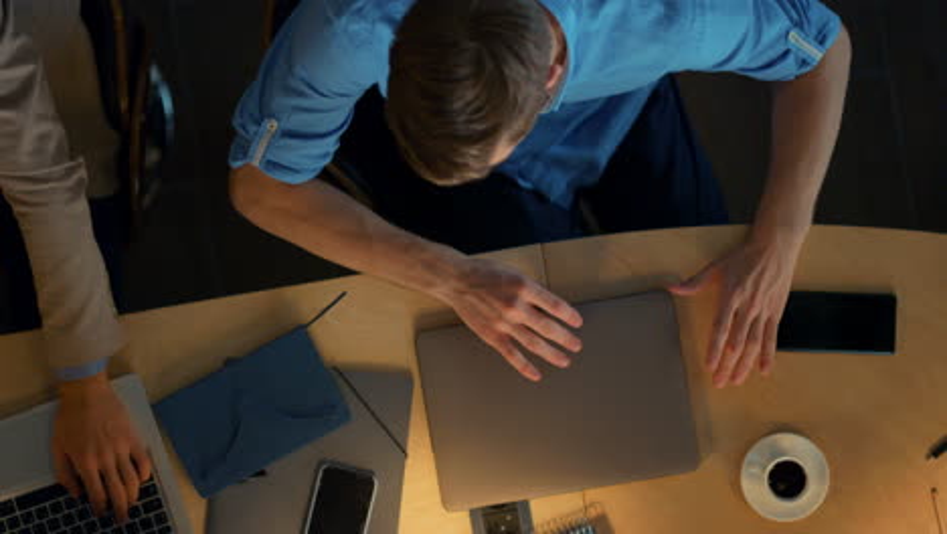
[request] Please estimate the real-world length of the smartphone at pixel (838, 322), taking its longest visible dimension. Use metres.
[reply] 0.15 meters
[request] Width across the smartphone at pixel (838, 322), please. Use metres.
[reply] 0.07 meters
